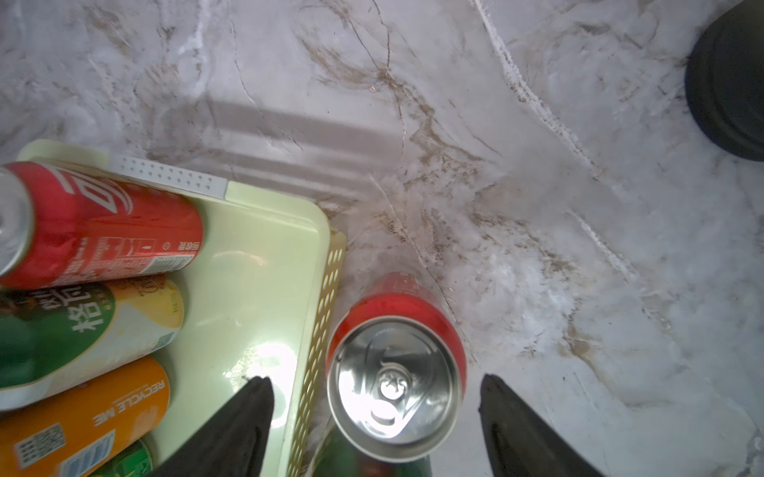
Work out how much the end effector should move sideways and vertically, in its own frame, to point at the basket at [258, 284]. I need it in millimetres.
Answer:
left 104 / down 50
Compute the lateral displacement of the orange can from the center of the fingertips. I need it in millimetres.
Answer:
left 190
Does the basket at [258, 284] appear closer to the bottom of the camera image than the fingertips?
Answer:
no
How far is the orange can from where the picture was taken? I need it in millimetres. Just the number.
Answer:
163
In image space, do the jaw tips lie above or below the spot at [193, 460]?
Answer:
above
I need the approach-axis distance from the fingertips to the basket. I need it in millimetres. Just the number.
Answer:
128
